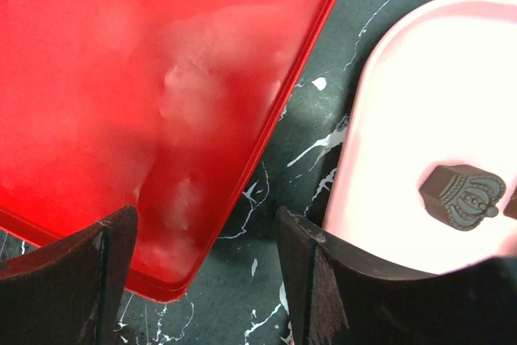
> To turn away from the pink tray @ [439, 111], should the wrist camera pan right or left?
left
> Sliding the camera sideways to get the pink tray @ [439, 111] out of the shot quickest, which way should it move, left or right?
left
